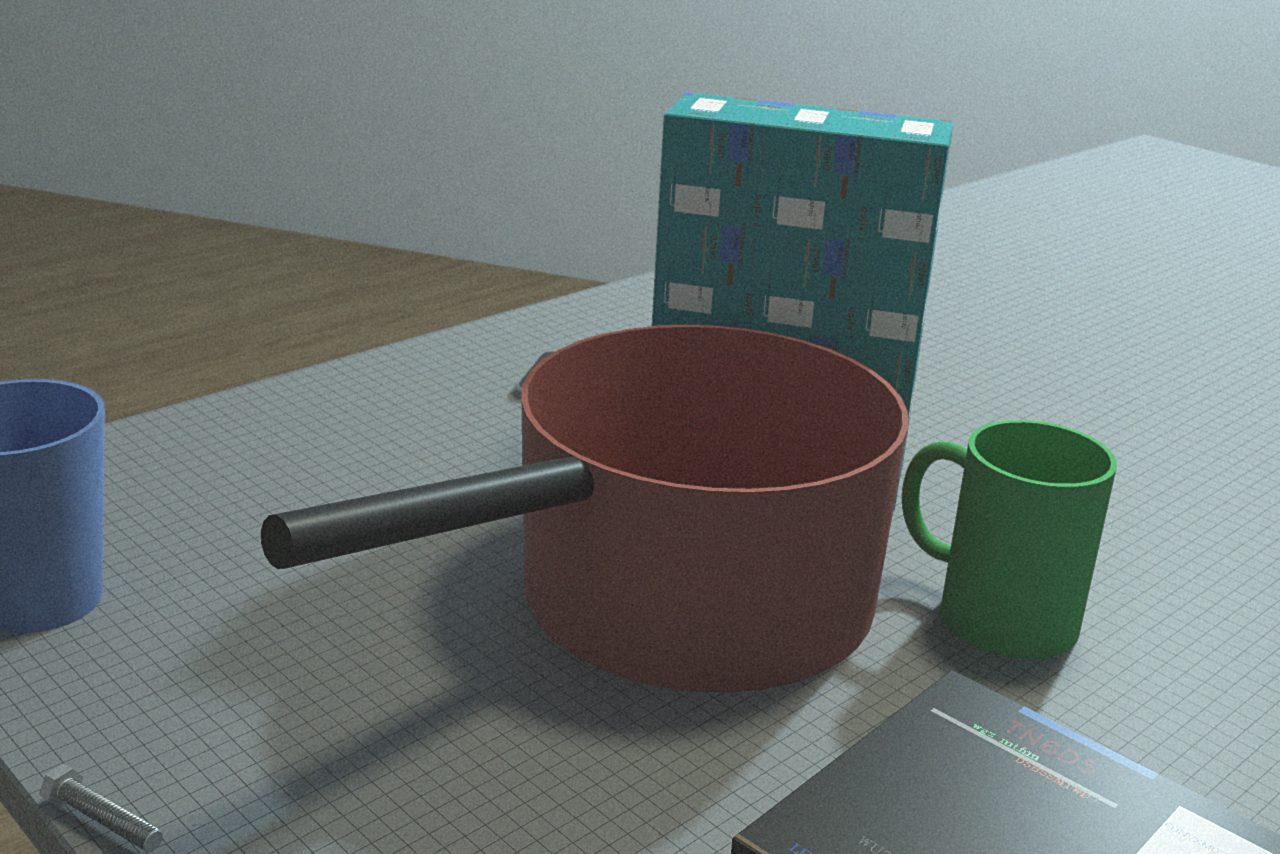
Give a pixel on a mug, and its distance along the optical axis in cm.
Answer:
[1018, 534], 72.1 cm

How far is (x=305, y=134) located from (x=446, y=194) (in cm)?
38.4

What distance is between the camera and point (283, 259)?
342.5 cm

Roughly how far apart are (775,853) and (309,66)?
3.15 metres

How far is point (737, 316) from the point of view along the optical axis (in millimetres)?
855

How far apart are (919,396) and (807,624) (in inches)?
14.68

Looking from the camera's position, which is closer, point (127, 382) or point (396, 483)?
point (396, 483)

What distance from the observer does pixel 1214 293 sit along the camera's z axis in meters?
1.27

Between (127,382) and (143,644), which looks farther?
(127,382)

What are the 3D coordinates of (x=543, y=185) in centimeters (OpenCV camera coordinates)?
(-22.4, -56.0, 334.1)

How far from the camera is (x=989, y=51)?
2911 millimetres

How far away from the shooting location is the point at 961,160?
301.8cm

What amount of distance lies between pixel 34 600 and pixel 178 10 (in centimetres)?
304.8

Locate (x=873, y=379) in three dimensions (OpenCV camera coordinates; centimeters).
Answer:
(12.7, -2.6, 78.4)

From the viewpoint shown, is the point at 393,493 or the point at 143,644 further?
the point at 143,644

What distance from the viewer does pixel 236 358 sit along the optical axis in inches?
114.27

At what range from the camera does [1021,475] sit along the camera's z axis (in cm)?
78.3

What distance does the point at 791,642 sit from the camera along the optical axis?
70.8 centimetres
